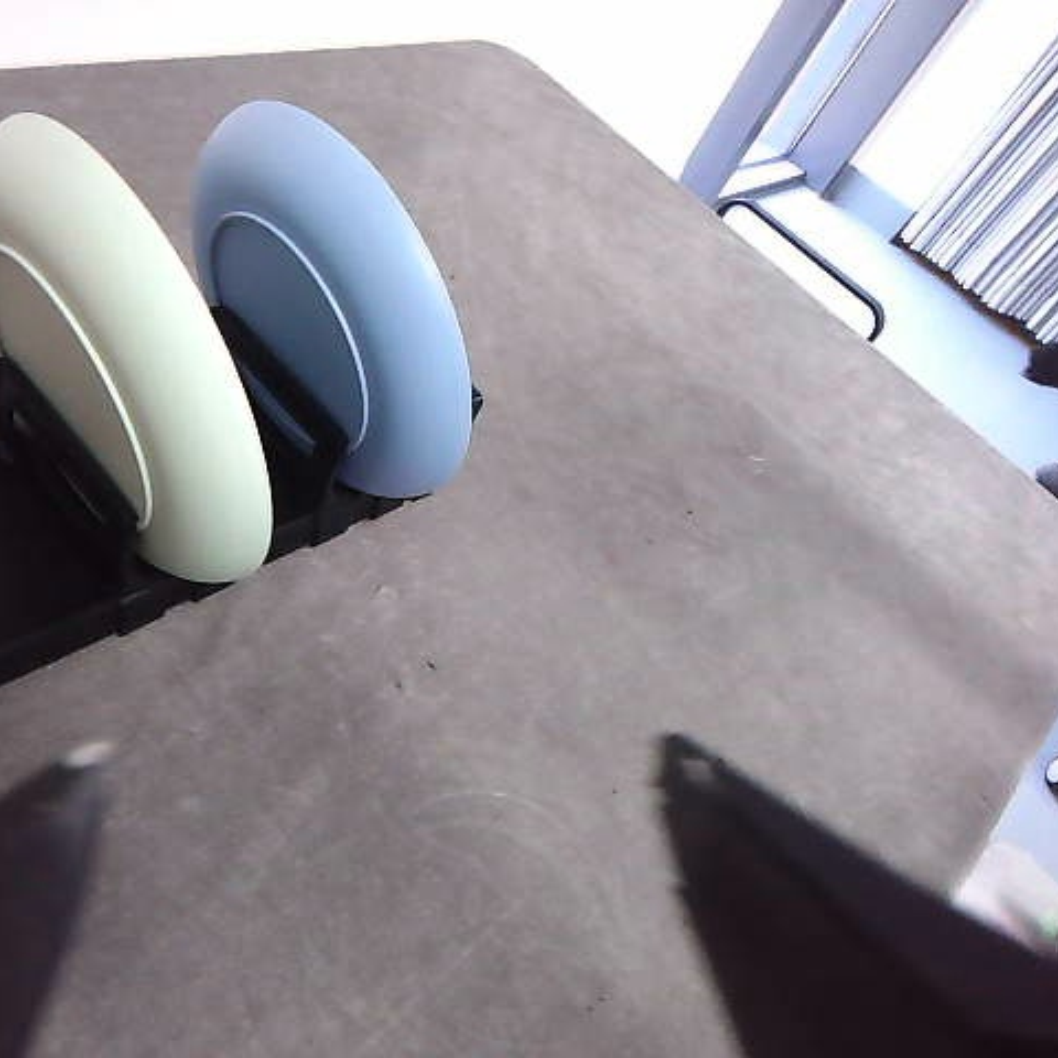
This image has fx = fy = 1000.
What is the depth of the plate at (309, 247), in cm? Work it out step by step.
Real size ≈ 18.3 cm
Opposite edges: (216, 129), (459, 462)
Apparent size = √((459 - 216)² + (462 - 129)²) = 412 px
Depth = focal length × real size / apparent size = 1000 × 18.3 / 412 = 44.4 cm
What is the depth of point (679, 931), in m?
0.456
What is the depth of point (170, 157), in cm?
71.5
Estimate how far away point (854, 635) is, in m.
0.638
